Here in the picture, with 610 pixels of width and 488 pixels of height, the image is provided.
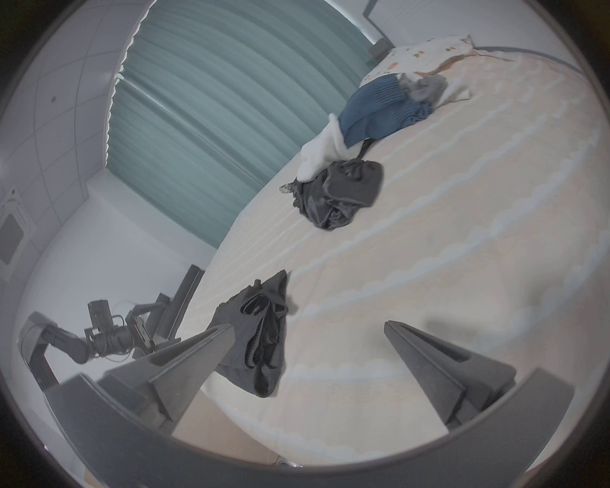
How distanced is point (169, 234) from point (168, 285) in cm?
79.7

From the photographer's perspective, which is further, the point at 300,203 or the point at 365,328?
the point at 300,203

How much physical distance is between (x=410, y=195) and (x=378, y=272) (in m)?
0.110

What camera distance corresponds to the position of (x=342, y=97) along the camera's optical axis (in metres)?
1.087

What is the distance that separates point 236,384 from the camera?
205 mm

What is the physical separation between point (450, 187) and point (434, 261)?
9.4cm

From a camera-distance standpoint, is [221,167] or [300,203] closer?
[300,203]

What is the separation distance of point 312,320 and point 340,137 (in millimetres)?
338

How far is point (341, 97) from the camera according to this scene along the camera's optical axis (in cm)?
108.3

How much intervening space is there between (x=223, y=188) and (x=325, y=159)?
1.885 meters

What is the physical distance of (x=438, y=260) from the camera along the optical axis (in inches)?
4.73

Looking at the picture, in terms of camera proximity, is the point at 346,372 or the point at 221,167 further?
the point at 221,167

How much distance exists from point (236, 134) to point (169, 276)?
216.6 centimetres

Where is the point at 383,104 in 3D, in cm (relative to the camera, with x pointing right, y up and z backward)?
(15.9, 28.4, -25.0)

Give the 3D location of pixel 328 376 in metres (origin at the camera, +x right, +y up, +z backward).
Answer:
(0.023, -0.127, -0.131)

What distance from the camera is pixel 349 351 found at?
0.443 ft

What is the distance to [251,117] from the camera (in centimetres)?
124.2

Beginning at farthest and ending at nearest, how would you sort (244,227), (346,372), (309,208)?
(244,227) → (309,208) → (346,372)

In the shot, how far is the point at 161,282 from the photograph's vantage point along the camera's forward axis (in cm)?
190.1

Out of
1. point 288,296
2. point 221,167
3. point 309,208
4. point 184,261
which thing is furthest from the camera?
point 184,261

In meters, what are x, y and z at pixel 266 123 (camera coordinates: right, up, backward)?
(-0.350, 1.111, -1.290)

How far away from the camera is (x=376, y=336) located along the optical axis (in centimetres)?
12.6

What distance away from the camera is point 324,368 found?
14.0 cm
